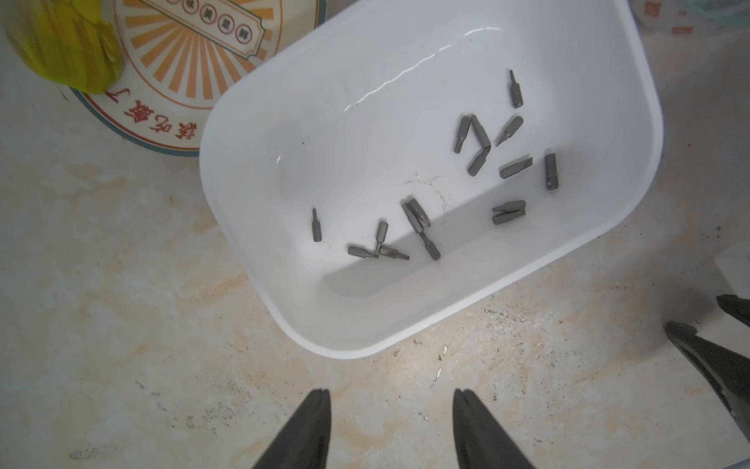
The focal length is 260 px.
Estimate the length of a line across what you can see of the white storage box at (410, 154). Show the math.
Physical span: about 23.5 cm
Edges: (232, 249), (638, 34)
Span in pixels = sqrt((638 - 232)^2 + (249 - 34)^2) = 459 px
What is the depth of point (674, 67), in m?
0.19
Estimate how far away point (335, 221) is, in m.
0.21
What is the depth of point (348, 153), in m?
0.20
